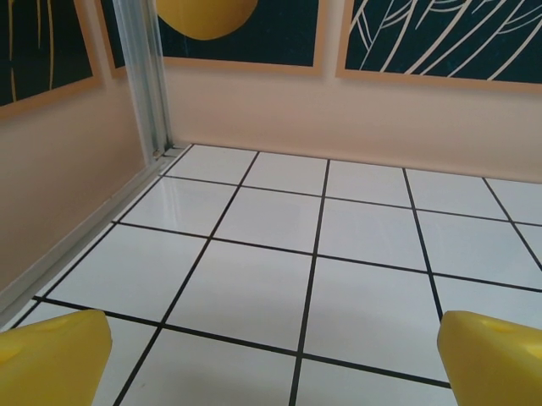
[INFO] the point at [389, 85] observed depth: 43.5 cm.
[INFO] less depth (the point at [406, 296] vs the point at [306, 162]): The point at [406, 296].
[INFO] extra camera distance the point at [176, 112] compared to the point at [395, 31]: 12.0 cm.
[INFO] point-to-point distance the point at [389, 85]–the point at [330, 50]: 8.9 cm.
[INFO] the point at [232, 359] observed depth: 21.8 cm.
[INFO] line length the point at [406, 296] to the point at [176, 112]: 42.1 cm.
